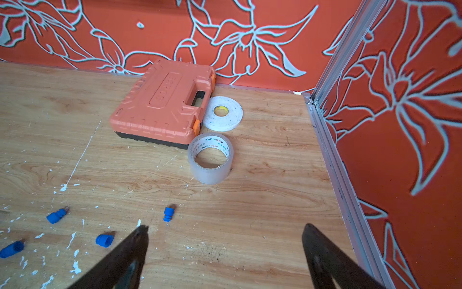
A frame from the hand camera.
> To get my fingers lined up with the orange plastic case at <156, 115>, which way and how far do I move sideways in meters?
left by 0.162 m
> To get my fingers lined up with the blue stopper at <105, 240>, which way and how far do I move sideways in meters?
left by 0.194 m
> How far in front of the end effector tip, along its axis, is the blue stopper at <105, 240> in meters?
0.100 m
> Before grasping, in my camera's picture, do I need to go up or down to point straight at the blue stopper at <105, 240>?
down
> Would moving the gripper 0.17 m in its pointing direction leave it still before the orange plastic case at <156, 115>? (Y/N)
Y
